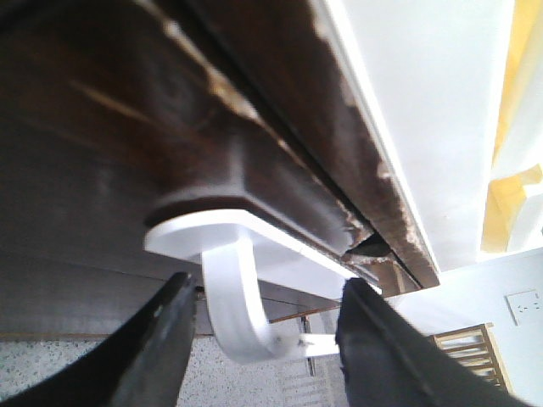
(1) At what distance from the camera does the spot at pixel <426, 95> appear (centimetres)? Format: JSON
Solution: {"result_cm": 9}
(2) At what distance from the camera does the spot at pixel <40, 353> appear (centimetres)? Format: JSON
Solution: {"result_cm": 23}
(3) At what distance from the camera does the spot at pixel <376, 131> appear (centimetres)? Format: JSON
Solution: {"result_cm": 9}
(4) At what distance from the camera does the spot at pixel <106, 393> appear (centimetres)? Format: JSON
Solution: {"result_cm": 6}
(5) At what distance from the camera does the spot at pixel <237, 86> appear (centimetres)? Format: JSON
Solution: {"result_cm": 6}
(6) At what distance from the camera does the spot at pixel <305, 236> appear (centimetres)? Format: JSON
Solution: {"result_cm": 14}
